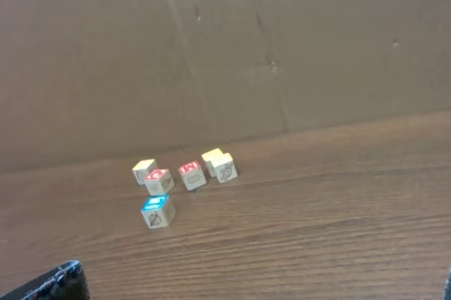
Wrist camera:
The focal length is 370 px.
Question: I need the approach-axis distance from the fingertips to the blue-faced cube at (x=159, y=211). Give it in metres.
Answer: approx. 0.324 metres

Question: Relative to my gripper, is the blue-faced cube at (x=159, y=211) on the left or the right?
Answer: left

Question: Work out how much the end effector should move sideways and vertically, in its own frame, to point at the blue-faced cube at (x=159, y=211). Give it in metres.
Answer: left 0.136 metres; down 0.201 metres

